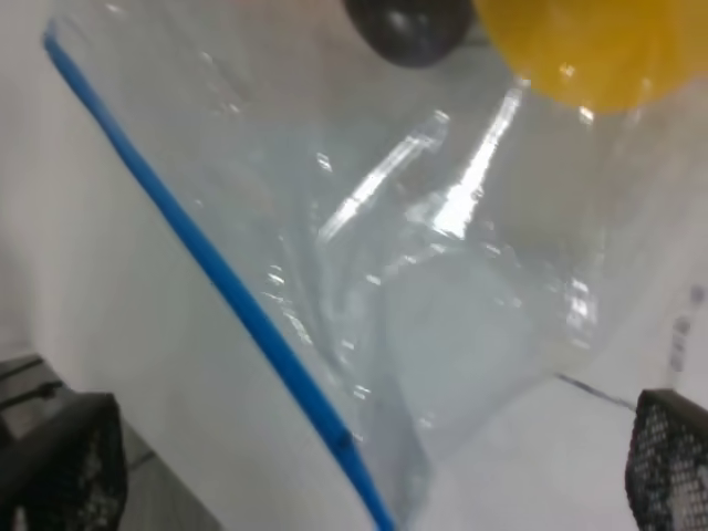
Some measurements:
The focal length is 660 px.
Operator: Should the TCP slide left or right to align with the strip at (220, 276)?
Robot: left
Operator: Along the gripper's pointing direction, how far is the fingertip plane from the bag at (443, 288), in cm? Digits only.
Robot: 14.1
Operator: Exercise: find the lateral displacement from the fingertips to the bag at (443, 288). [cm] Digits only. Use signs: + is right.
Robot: 3.2
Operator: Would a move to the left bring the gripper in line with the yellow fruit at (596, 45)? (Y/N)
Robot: N
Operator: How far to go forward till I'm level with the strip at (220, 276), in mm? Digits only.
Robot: 240
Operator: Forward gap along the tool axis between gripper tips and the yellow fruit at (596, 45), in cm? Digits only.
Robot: 11.5
